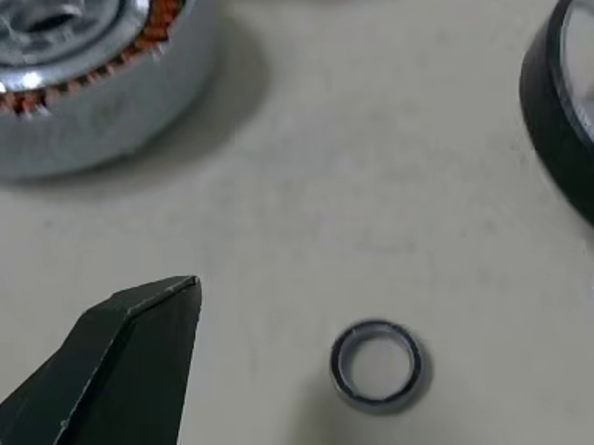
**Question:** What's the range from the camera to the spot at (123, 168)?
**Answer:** 0.179 m

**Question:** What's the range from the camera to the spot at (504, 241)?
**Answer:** 0.158 m

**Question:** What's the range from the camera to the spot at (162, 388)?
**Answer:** 0.083 m

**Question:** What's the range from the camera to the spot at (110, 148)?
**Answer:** 0.170 m

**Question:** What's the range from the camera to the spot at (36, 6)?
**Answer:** 0.188 m

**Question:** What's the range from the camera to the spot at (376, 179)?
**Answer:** 0.172 m

